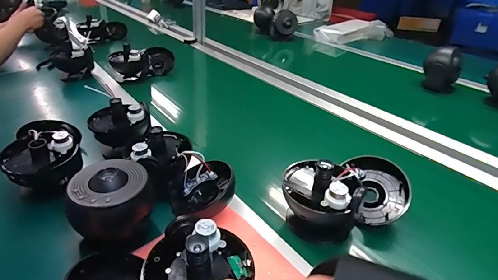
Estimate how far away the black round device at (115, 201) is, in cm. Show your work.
Opposite edges: (66, 201), (154, 201)
Physical size ≈ 12.3 cm
Size in pixels = 154 - 66 = 88 px
Focal length ≈ 320 px
Depth = focal length × physical size / size in pixels = 320 × 12.3 / 88 = 44.7 cm
